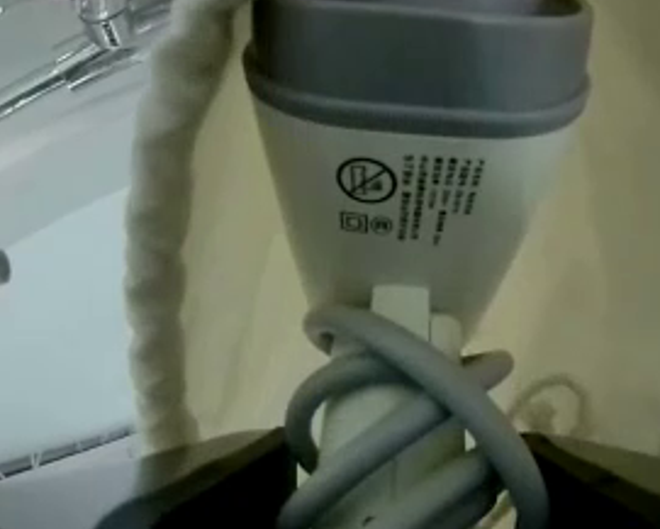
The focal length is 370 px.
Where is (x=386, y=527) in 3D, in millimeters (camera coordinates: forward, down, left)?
(60, 50, -9)

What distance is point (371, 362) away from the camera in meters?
0.07

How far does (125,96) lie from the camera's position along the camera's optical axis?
0.52 meters

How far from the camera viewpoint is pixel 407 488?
0.216ft

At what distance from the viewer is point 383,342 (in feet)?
0.24

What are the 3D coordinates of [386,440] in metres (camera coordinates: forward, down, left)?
(0.066, 0.034, -0.010)

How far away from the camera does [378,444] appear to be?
6.6 cm

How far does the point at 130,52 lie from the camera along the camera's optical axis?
0.26m

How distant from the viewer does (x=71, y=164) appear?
49.7 centimetres

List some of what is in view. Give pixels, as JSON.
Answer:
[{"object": "grey-white hair dryer", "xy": [407, 174]}]

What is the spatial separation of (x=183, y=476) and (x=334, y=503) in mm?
30

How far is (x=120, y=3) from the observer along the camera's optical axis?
0.22 m
